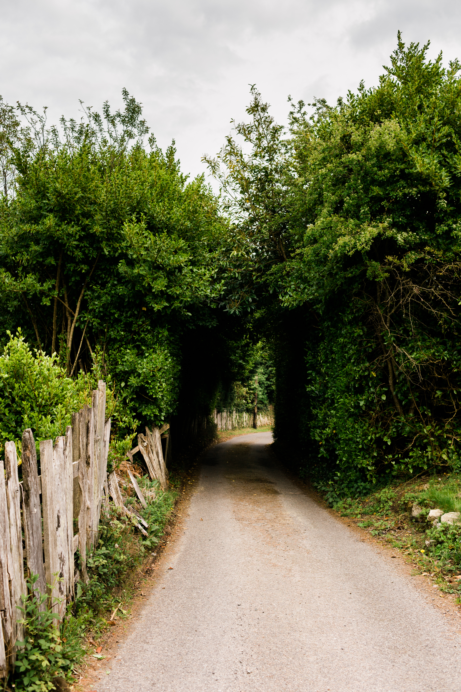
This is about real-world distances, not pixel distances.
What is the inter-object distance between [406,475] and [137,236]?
7.49 meters

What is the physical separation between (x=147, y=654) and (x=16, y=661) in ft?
4.38

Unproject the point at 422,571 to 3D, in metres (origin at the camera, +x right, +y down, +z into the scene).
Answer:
(2.61, 3.08, 5.83)

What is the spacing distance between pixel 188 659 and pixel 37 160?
10.00 meters

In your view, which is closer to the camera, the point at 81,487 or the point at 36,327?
the point at 81,487

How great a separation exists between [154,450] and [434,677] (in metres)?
7.41

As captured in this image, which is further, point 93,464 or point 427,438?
point 427,438

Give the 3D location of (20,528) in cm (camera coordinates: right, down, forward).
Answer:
(-164, 142, 333)

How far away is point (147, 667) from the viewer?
12.7 feet

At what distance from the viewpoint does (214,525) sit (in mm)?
8461

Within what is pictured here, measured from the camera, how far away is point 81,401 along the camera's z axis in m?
6.25

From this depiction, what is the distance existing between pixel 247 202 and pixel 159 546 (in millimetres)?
8993

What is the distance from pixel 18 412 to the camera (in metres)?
5.18

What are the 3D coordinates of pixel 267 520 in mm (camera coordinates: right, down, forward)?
(760, 3566, 8719)

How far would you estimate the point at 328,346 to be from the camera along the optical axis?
34.4 feet

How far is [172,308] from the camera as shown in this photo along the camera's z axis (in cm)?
1016

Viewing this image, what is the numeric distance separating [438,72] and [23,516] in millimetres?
10563

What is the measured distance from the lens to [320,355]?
35.6ft

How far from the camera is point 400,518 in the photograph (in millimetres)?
7500

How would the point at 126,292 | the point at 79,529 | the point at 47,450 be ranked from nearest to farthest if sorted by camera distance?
1. the point at 47,450
2. the point at 79,529
3. the point at 126,292

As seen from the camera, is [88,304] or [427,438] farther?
[88,304]

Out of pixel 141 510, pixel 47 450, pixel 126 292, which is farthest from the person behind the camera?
pixel 126 292

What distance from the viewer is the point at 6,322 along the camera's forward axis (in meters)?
10.6
